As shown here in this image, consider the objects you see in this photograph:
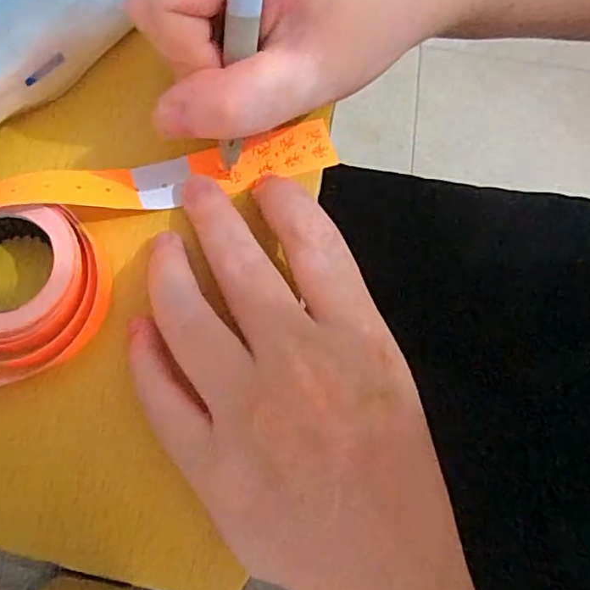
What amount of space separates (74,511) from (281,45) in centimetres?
17.4

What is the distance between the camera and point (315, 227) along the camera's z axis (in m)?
0.194

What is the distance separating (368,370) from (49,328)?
0.349 ft

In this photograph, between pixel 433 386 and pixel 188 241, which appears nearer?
pixel 188 241

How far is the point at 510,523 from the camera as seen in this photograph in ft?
1.470

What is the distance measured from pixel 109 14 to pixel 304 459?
0.174 meters

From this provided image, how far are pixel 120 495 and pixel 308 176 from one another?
14.1 cm

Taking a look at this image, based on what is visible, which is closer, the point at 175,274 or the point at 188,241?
the point at 175,274

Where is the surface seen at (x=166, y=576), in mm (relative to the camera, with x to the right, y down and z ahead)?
(-45, 94, 188)

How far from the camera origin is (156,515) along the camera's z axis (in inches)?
7.49

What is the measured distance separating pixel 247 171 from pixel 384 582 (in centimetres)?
15.5

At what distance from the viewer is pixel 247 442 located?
6.83 inches

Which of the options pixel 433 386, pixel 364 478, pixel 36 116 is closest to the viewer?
pixel 364 478

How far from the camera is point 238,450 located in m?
0.173

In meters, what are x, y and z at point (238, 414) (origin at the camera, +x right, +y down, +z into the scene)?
(-0.019, 0.036, 0.174)

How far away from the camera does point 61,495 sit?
189 millimetres

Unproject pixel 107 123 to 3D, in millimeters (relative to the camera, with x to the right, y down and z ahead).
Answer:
(-80, -72, 220)

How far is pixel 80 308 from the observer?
18.6 cm

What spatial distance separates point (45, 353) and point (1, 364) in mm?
15

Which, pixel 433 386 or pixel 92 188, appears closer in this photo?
pixel 92 188

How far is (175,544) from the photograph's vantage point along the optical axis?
0.190 m

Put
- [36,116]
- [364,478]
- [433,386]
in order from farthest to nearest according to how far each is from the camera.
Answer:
[433,386] → [36,116] → [364,478]

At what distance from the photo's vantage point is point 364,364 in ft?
0.602
